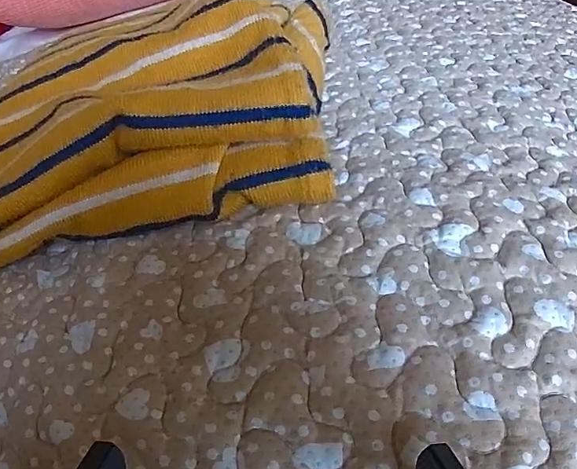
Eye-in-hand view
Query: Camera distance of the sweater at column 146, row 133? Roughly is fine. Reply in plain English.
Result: Approximately 18 centimetres.
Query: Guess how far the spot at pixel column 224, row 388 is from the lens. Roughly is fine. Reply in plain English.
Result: It's roughly 14 centimetres from the lens.
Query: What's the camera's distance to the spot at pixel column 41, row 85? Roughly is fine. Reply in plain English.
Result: About 23 centimetres.
